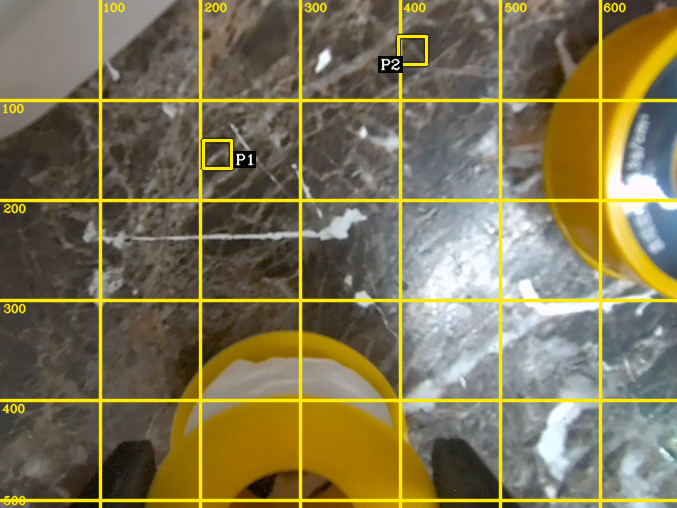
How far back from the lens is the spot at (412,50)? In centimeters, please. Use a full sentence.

Relative to the camera, the spot at (412,50) sits at a depth of 9.6 centimeters.

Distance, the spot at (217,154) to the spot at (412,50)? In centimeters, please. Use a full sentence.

The distance of the spot at (217,154) from the spot at (412,50) is about 4.7 centimeters.

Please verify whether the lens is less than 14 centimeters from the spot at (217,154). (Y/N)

Y

